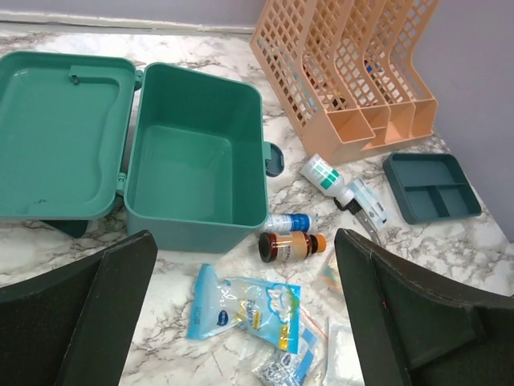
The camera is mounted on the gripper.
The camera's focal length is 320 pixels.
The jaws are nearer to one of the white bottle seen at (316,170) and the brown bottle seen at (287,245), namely the brown bottle.
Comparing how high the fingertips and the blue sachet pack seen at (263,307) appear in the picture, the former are higher.
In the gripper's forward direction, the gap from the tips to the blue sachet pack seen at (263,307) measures 7 centimetres.
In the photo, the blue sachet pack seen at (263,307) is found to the right of the gripper.
